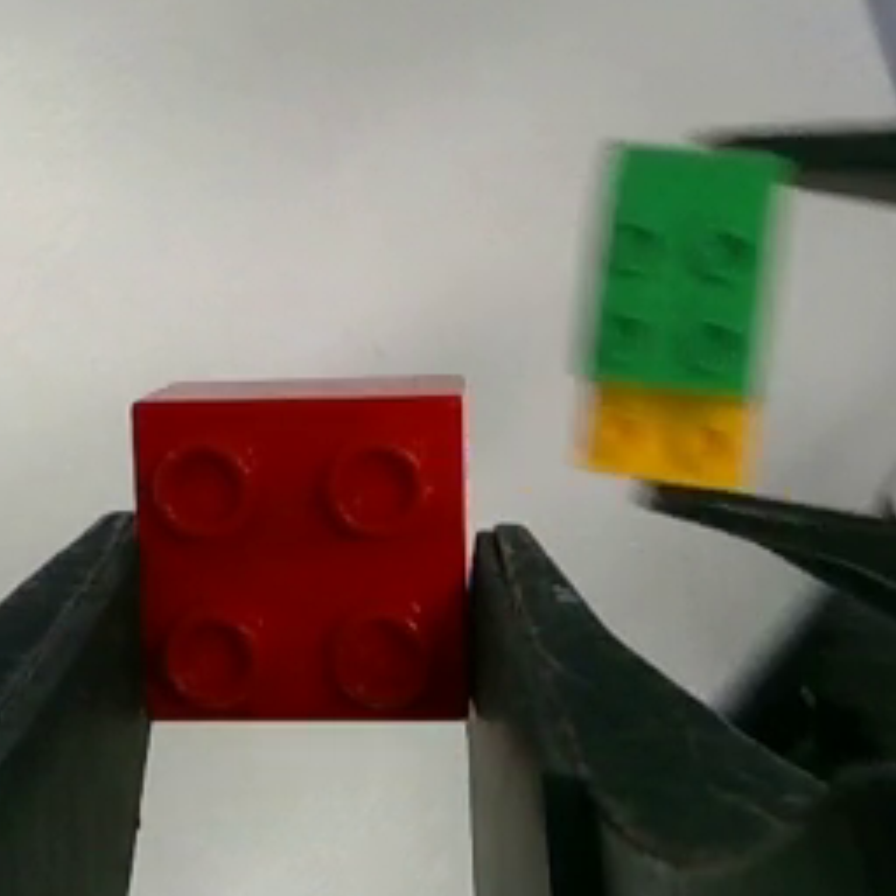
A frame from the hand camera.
Operator: An arrow drawn on the photo from the green brick seen at (x=687, y=236) to the square red studded plastic brick seen at (x=306, y=533) points which way horizontally, left or right?
[A] left
[B] right
Robot: A
Operator: To push the square red studded plastic brick seen at (x=306, y=533) closer to the green brick seen at (x=687, y=236), which way in the camera image should the gripper shove it, right or left?
[A] right
[B] left
Robot: A
